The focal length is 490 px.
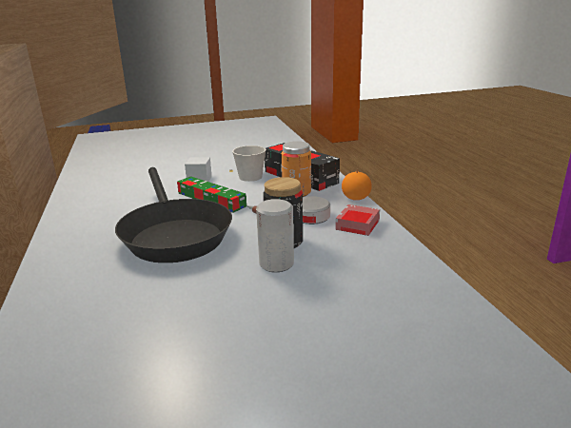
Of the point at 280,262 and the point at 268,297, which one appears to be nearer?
the point at 268,297

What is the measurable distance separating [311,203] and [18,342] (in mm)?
635

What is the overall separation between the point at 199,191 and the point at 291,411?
709 millimetres

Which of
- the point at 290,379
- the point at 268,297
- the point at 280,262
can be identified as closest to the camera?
the point at 290,379

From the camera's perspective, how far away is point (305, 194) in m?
1.23

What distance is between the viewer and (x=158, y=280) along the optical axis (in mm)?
888

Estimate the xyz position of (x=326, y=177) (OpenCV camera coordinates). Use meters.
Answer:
(0.106, -0.094, 1.267)

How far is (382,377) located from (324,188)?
677 mm

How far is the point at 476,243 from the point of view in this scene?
8.548ft

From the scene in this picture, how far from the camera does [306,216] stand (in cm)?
107.6

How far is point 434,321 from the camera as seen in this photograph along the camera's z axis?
763 mm

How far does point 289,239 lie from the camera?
2.904 feet

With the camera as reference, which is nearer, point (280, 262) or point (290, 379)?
point (290, 379)

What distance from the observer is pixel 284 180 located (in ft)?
3.18

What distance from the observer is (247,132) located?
1.80m

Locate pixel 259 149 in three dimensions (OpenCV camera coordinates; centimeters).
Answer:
(-7.3, -17.9, 137.0)

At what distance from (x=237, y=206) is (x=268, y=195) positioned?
0.756ft

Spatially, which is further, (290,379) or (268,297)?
(268,297)

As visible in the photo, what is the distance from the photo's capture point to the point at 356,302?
31.97 inches

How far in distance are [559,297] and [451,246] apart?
563 mm

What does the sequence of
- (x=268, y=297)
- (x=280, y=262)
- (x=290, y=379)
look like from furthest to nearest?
(x=280, y=262) → (x=268, y=297) → (x=290, y=379)

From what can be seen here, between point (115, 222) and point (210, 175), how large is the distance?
0.33 m

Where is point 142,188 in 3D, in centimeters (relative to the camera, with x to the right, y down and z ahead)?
(-38.6, -6.8, 131.1)
